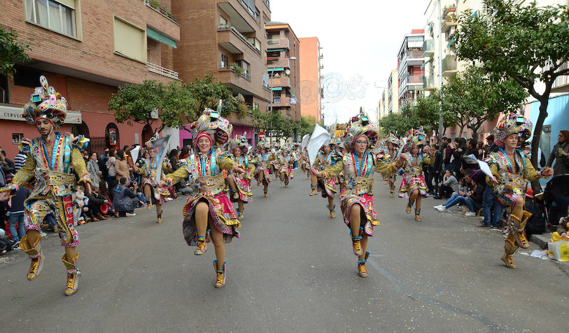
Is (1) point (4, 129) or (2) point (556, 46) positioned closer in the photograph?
(2) point (556, 46)

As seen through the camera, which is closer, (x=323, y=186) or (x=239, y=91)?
(x=323, y=186)

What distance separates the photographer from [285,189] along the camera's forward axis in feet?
52.3

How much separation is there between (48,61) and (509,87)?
16533mm

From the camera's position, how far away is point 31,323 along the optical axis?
12.8 ft

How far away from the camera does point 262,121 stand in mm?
35219

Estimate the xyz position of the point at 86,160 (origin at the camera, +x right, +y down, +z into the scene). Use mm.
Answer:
(-5719, -165, 11359)

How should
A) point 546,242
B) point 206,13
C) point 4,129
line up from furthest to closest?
point 206,13 → point 4,129 → point 546,242

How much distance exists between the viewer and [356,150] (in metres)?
5.62

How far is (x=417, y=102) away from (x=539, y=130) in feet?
51.0

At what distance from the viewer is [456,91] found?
18312 mm

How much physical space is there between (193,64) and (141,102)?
1649cm

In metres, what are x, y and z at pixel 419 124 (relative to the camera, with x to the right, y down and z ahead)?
(8.83, -2.73, 25.67)

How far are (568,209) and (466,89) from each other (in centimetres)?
1199

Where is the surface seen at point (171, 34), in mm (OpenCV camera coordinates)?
(-6763, -7919, 23516)

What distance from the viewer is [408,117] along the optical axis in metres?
29.6

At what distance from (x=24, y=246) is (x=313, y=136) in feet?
14.4

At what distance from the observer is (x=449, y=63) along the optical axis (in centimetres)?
3328

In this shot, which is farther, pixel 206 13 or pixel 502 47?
pixel 206 13

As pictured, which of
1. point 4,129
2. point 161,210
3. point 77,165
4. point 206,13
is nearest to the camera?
point 77,165

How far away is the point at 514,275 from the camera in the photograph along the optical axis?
520cm

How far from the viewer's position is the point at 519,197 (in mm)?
5434

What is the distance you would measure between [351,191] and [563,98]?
14.7 meters
